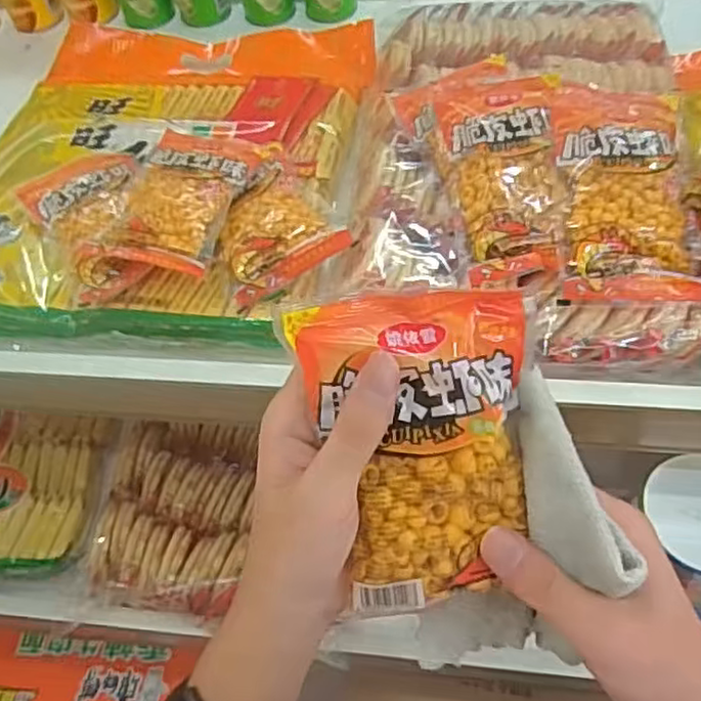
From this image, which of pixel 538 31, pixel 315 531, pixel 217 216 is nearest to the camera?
pixel 315 531

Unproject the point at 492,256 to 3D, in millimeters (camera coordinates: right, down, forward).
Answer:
(109, -72, 523)

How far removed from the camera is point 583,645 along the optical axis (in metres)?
0.302

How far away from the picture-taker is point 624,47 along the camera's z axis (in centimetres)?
67.2

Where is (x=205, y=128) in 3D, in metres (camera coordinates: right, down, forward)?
(-0.148, -0.228, 0.710)

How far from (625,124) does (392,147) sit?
0.650 ft

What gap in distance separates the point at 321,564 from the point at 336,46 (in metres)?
0.648

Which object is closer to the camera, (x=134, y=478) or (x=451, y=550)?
(x=451, y=550)

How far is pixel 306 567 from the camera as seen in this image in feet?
0.962

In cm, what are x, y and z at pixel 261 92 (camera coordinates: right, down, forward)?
(-9.4, -27.5, 73.4)

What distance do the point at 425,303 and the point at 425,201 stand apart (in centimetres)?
31.6

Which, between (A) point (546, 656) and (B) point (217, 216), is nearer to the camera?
(A) point (546, 656)

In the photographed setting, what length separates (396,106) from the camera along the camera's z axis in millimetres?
630

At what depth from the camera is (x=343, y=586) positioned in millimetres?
322

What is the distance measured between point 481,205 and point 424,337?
26.2 centimetres

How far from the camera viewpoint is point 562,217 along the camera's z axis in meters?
0.513

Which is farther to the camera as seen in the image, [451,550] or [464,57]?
[464,57]

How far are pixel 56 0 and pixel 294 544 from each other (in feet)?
3.057

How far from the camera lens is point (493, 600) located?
347 millimetres

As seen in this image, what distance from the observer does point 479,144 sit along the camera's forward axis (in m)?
0.529

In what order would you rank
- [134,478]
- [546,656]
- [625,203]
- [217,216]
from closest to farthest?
1. [546,656]
2. [625,203]
3. [217,216]
4. [134,478]

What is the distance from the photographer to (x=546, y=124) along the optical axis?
20.77 inches

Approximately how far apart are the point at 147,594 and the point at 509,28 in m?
0.687
